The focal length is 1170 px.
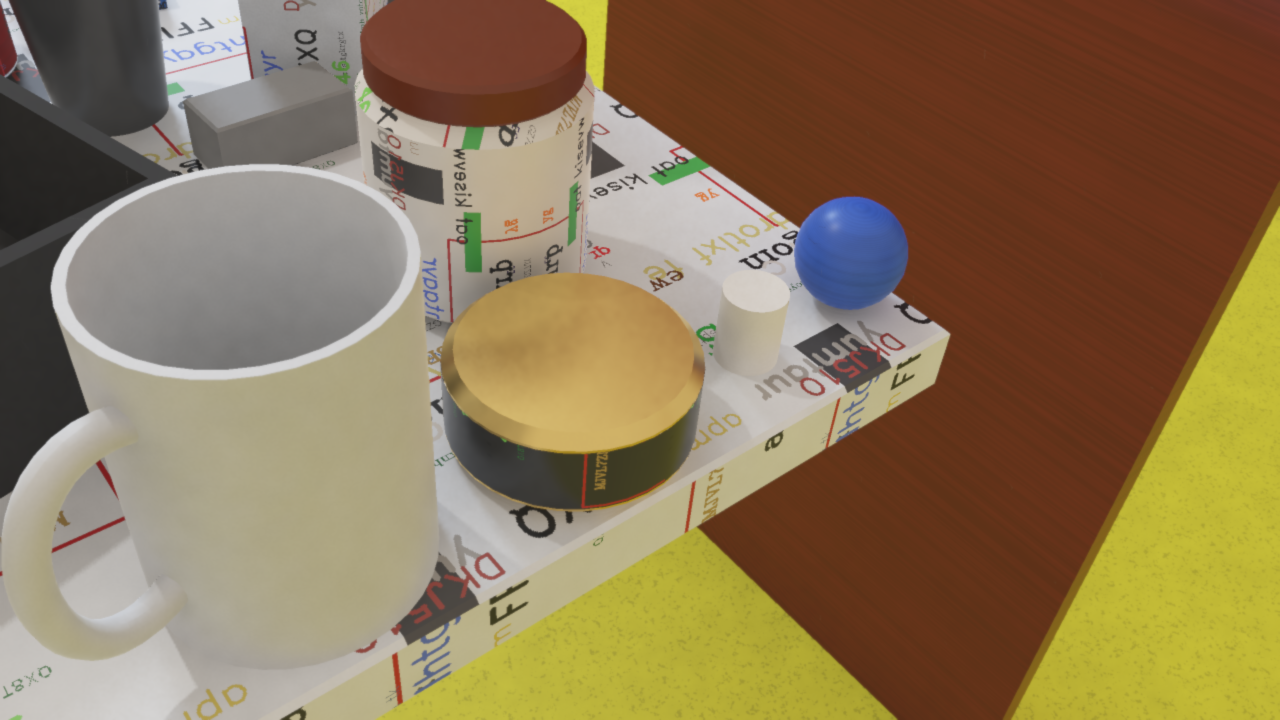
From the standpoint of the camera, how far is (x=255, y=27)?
50.3cm

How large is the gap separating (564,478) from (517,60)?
0.137 meters

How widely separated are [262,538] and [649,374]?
0.132 metres

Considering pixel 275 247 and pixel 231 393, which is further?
pixel 275 247

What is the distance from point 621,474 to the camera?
358 mm

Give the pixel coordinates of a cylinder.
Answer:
[750, 322]

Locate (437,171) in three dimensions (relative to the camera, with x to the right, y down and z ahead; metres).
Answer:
(-0.066, -0.061, 0.382)

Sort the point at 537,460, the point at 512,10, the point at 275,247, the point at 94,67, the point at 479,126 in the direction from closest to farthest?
the point at 275,247 < the point at 537,460 < the point at 479,126 < the point at 512,10 < the point at 94,67

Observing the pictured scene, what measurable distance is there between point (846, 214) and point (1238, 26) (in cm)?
27.6

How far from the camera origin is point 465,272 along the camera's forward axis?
0.409m

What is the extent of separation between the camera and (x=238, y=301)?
33.3 centimetres

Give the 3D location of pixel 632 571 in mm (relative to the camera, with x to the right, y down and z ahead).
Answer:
(-7, 202, 1121)

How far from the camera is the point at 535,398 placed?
1.168ft

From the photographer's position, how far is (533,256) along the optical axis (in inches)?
16.24

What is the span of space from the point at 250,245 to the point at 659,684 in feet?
2.580

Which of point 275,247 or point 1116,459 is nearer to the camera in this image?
point 275,247

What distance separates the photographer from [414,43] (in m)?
0.384

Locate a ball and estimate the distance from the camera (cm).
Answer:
[851, 253], 42.6 cm

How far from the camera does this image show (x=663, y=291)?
1.496ft
